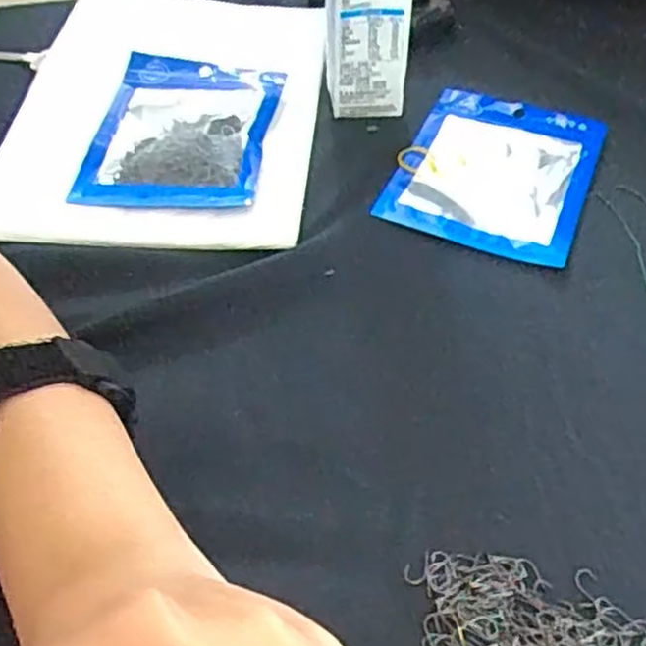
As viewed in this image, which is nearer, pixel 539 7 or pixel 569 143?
pixel 569 143

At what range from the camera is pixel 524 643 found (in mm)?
245

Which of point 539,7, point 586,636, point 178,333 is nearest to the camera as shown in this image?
point 586,636

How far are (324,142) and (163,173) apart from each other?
9.4 centimetres

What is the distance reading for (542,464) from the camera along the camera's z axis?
291 millimetres

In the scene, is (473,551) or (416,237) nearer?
(473,551)

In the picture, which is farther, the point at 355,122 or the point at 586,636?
the point at 355,122

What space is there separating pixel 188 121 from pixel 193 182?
0.184ft

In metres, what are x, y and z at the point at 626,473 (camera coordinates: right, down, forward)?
(0.116, 0.058, 0.289)

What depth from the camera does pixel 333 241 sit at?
1.215 feet

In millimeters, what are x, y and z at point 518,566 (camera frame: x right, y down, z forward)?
(68, 85, 263)

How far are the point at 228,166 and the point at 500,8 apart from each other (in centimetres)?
24.1

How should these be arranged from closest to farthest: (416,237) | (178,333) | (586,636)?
(586,636)
(178,333)
(416,237)

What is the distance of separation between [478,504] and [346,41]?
10.38 inches

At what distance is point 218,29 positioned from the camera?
57.7 cm

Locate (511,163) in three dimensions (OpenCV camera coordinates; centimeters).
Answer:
(10.2, -8.6, 40.9)

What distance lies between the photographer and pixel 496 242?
374 mm

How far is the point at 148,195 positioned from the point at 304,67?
0.278m

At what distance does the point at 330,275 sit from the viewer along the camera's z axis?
0.357 metres

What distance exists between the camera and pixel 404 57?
42.9 cm

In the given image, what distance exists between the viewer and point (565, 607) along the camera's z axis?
0.254 m

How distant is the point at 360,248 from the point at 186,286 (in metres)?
0.086

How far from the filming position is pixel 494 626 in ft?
0.817
